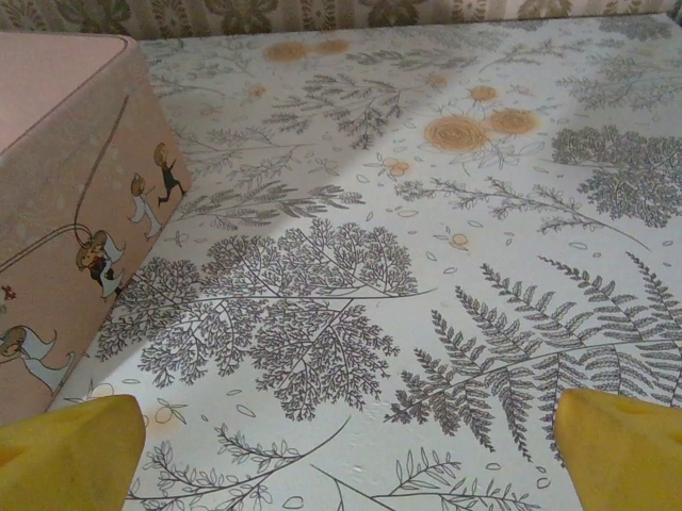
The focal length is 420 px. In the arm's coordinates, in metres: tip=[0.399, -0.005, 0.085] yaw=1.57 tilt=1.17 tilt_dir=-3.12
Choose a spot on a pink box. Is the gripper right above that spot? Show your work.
Pink box: pixel (64, 213)
Where the gripper would land: (359, 488)
Offset right in the picture ≈ -0.112 m
Offset up in the picture ≈ 0.089 m
Picture right, in the arm's axes = (cos(yaw), sin(yaw)) = (cos(1.57), sin(1.57)) = (0.001, 1.000)
Picture up, in the arm's axes = (-sin(yaw), cos(yaw)) = (-1.000, 0.001)
Move = offset right * picture right + offset up * picture up = -0.112 * (0.001, 1.000) + 0.089 * (-1.000, 0.001) = (-0.089, -0.112) m
New position = tip + move = (0.399, -0.005) + (-0.089, -0.112) = (0.310, -0.117) m
Distance to move = sqrt((-0.089)^2 + (-0.112)^2) = 0.143 m
Lined up (within 0.02 m)? 0.143 >= 0.02, so no
